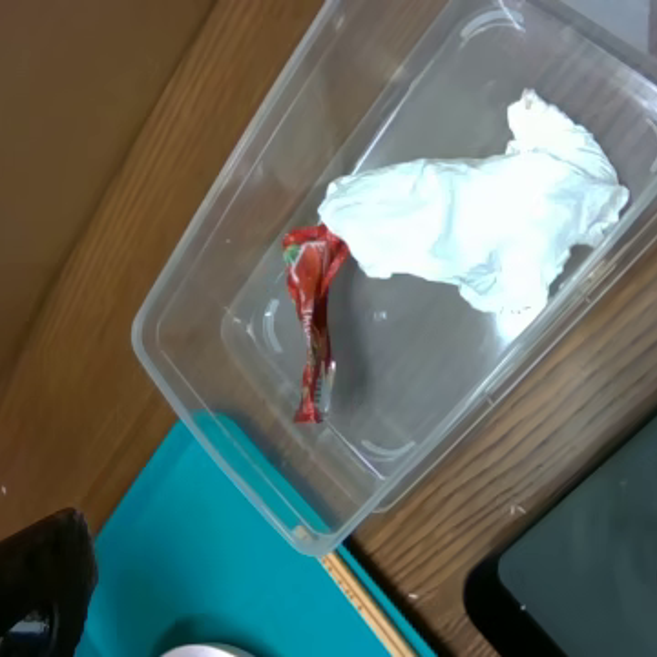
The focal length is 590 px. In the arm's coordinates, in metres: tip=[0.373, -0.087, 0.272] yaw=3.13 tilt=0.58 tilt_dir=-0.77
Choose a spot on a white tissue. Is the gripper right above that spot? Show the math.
White tissue: pixel (475, 225)
Spot straight below the gripper: (581, 367)
Error right in the picture ≈ -0.054 m
Error up in the picture ≈ 0.081 m
Picture right, in the arm's axes = (cos(yaw), sin(yaw)) = (cos(3.13), sin(3.13)) = (-1.000, 0.012)
Picture up, in the arm's axes = (-sin(yaw), cos(yaw)) = (-0.012, -1.000)
Move = error right × picture right + error up × picture up = -0.054 × (-1.000, 0.012) + 0.081 × (-0.012, -1.000) = (0.053, -0.082) m
Goal = tip + move = (0.373, -0.087) + (0.053, -0.082) = (0.426, -0.169) m
Length of the move = √(0.053² + (-0.082)²) = 0.098 m
Lined up (within 0.02 m)? 0.098 ≥ 0.02, so no
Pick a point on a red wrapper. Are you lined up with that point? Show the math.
Red wrapper: pixel (312, 247)
Spot straight below the gripper: (581, 367)
Error right in the picture ≈ -0.170 m
Error up in the picture ≈ 0.074 m
Picture right, in the arm's axes = (cos(yaw), sin(yaw)) = (cos(3.13), sin(3.13)) = (-1.000, 0.012)
Picture up, in the arm's axes = (-sin(yaw), cos(yaw)) = (-0.012, -1.000)
Move = error right × picture right + error up × picture up = -0.170 × (-1.000, 0.012) + 0.074 × (-0.012, -1.000) = (0.169, -0.076) m
Goal = tip + move = (0.373, -0.087) + (0.169, -0.076) = (0.542, -0.163) m
Length of the move = √(0.169² + (-0.076)²) = 0.185 m
Lined up (within 0.02 m)? 0.185 ≥ 0.02, so no
